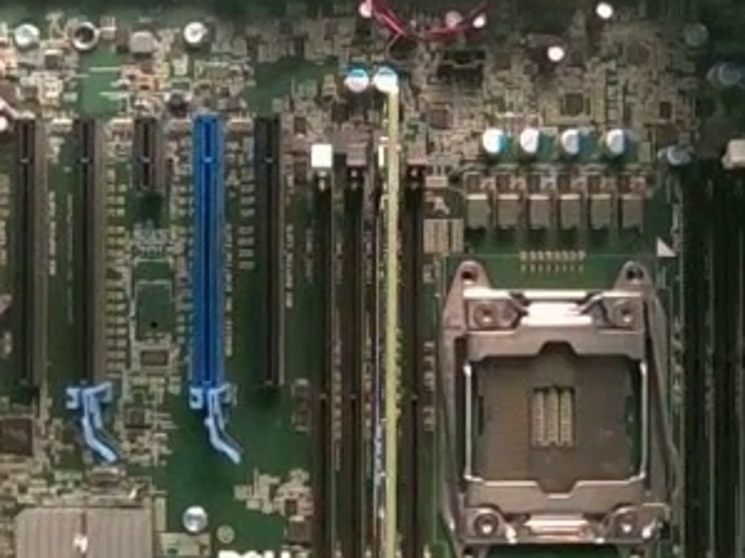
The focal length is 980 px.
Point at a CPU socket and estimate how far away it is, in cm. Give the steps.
Pixel: (556, 454)
Endpoints: (559, 292), (559, 544)
Apparent size = 544 − 292 = 252 px
Real size ≈ 8.4 cm
Depth = focal length × real size / apparent size = 980 × 8.4 / 252 = 32.7 cm
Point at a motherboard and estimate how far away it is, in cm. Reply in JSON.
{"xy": [235, 247], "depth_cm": 33.6}
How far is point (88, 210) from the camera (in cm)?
33.1
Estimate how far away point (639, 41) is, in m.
0.336
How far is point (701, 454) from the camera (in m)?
0.329
